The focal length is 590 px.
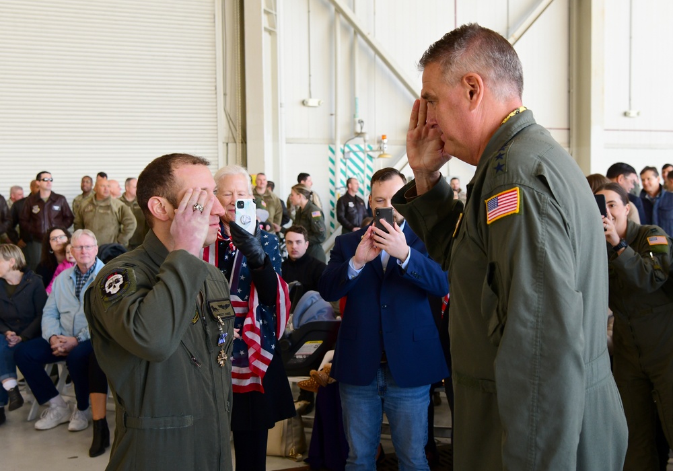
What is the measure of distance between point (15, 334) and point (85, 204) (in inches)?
138

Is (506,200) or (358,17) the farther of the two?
(358,17)

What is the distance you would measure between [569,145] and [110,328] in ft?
39.0

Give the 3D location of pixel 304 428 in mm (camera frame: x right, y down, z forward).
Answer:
(-234, 1416, 4340)

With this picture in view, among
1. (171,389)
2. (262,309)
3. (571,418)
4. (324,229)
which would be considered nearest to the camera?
(571,418)

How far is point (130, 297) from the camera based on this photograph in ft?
5.69

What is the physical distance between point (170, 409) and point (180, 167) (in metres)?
0.79

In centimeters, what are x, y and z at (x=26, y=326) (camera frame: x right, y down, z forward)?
(-274, 81, 524)

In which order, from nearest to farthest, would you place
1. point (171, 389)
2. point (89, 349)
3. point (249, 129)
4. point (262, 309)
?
point (171, 389) < point (262, 309) < point (89, 349) < point (249, 129)

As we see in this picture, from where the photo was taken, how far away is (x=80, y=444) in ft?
14.7

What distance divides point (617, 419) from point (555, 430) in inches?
13.4

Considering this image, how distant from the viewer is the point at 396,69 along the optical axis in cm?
1116

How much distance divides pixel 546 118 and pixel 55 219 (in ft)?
30.3

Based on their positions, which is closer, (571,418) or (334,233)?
(571,418)

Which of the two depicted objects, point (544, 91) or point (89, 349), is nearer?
point (89, 349)

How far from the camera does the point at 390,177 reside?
3.08m

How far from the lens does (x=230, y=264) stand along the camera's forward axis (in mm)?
2811

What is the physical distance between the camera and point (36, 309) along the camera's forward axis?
17.4 feet

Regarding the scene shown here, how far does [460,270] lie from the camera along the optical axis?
1.52 meters

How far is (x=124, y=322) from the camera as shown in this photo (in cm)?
167

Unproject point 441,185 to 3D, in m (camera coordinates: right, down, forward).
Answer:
(0.35, -0.16, 1.94)

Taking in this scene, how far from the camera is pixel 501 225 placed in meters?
1.32

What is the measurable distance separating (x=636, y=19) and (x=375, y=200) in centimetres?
1152
